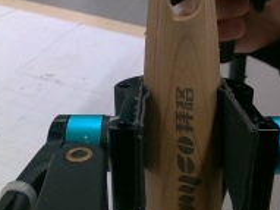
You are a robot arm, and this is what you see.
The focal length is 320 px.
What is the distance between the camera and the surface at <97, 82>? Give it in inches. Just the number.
15.7
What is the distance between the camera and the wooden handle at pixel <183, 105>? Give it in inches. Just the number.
3.2
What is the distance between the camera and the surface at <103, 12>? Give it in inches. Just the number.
96.5
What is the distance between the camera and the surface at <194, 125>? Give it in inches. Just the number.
3.3
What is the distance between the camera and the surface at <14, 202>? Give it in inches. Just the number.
2.5
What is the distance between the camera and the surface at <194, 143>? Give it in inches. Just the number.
3.3
